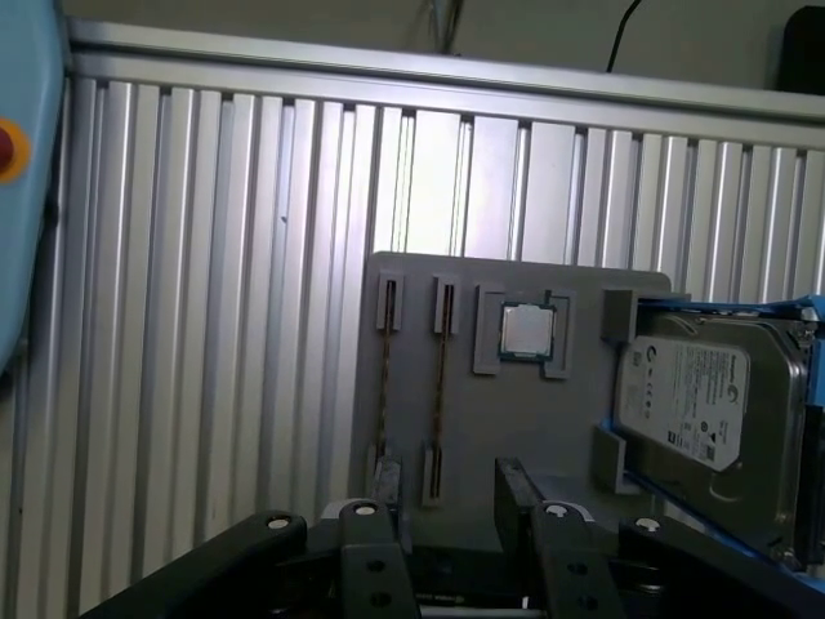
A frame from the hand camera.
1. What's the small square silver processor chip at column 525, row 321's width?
~3.3 cm
